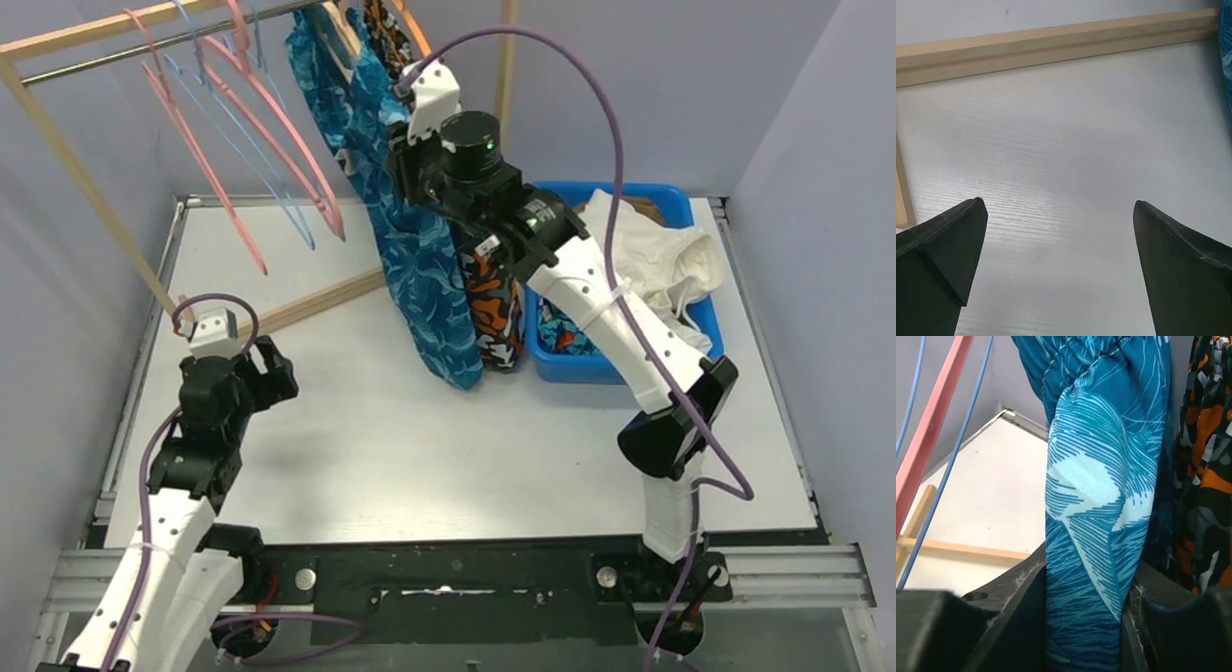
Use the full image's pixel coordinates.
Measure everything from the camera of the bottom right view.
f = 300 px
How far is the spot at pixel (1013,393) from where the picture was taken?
approximately 28.8 in
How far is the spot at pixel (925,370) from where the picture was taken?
approximately 23.3 in
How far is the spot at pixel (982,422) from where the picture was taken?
approximately 31.2 in
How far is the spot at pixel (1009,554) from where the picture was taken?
approximately 21.3 in
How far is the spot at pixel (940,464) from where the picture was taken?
approximately 27.4 in
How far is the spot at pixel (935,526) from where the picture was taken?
approximately 24.1 in
